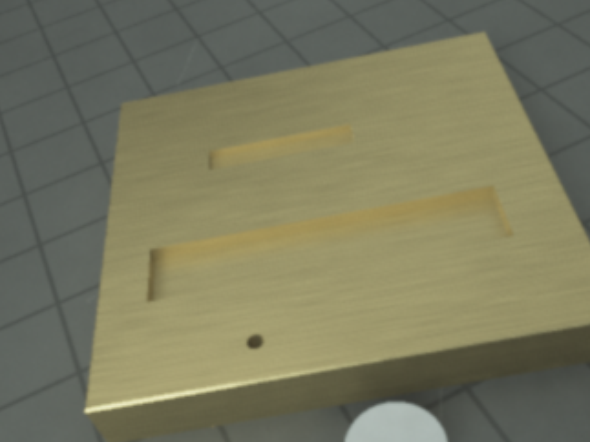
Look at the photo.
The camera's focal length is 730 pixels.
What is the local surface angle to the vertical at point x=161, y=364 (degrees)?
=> 90
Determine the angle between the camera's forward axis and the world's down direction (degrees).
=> 47
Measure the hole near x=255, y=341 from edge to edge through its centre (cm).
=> 0.5
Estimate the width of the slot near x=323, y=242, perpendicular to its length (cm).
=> 2.3
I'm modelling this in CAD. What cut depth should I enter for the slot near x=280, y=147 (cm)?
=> 0.3
